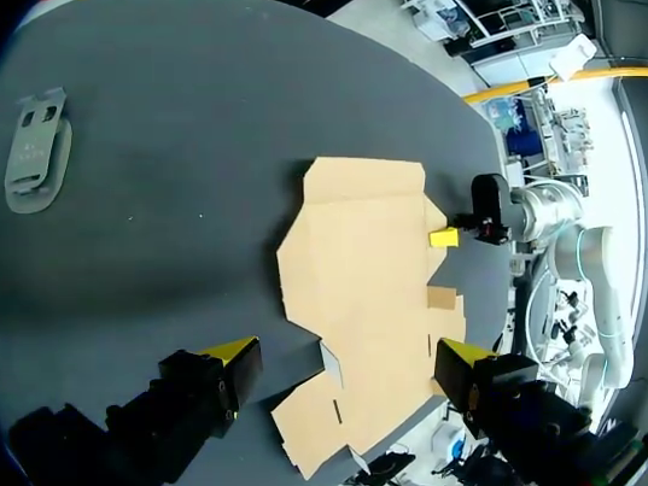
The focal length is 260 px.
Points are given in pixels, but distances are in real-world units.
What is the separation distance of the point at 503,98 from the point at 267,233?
12.730 feet

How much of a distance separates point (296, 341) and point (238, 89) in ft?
0.826

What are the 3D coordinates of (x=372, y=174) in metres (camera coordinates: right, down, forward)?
(0.057, -0.083, 0.295)

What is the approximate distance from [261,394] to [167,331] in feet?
0.355

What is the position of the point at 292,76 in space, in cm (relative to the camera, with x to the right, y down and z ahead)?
(-3.9, -18.4, 23.7)

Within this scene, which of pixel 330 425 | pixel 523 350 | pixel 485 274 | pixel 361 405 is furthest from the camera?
pixel 523 350

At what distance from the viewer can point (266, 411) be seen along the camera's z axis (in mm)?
210

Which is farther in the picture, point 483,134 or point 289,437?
point 483,134

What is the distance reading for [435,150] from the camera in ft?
1.278

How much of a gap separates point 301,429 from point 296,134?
31.6 centimetres

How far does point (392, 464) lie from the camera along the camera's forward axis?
79.8 cm

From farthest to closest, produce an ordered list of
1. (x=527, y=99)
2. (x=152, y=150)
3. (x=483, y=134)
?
(x=527, y=99) > (x=483, y=134) > (x=152, y=150)

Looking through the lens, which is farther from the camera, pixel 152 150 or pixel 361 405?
pixel 361 405

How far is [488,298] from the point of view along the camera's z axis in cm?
52.9

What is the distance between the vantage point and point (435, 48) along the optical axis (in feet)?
6.633

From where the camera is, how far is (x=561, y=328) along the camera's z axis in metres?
2.481

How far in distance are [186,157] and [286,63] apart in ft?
0.510

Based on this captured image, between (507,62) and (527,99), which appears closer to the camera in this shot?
(507,62)

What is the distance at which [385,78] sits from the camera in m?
0.325

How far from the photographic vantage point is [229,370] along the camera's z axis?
79 millimetres

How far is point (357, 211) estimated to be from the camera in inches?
11.05

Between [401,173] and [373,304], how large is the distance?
17.8cm

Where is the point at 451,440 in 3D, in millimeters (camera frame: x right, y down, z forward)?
(1177, 1920, 1666)
